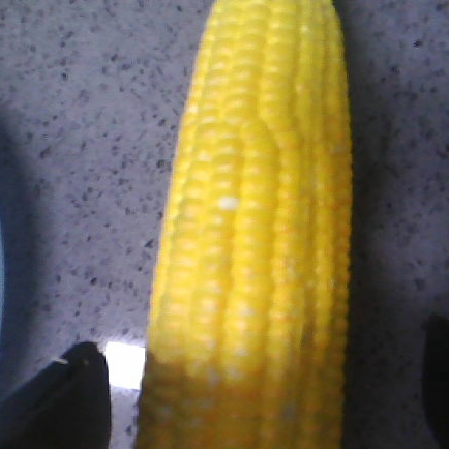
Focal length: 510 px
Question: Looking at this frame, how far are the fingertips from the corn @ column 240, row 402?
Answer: ~1.5 centimeters

